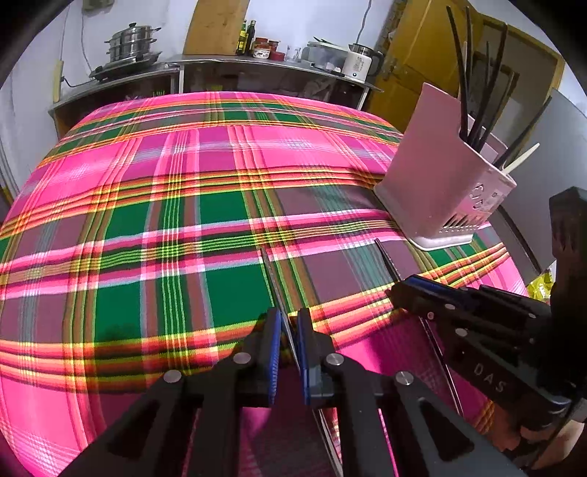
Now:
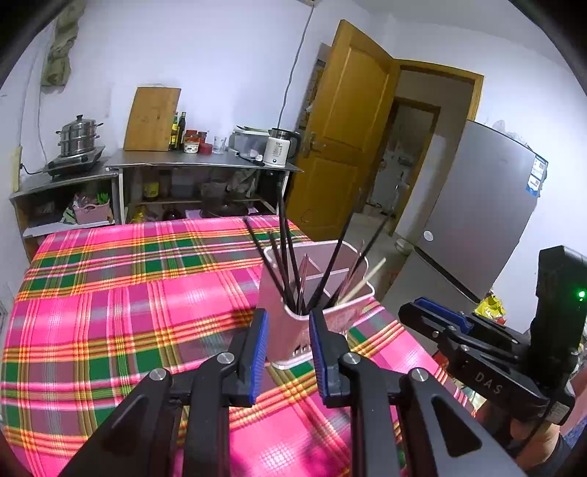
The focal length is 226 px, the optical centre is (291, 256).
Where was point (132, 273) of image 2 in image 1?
[206, 120]
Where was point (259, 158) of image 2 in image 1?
[337, 70]
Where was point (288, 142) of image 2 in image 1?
[370, 59]
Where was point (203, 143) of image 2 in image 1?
[274, 51]
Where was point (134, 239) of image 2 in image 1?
[207, 99]
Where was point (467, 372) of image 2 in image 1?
on the gripper
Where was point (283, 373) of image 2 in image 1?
[423, 256]
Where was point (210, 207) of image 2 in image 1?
hidden
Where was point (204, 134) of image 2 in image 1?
[276, 43]
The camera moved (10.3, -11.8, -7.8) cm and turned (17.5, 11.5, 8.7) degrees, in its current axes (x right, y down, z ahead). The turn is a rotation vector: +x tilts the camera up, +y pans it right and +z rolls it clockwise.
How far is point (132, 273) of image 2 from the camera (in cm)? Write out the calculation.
Same point in image 1: (206, 120)
Lens distortion: too large to triangulate
Depth by eye ~ 34.8 cm
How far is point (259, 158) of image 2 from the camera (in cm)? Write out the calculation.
Same point in image 1: (337, 70)
Lens distortion: too large to triangulate
Depth by eye ~ 133.0 cm
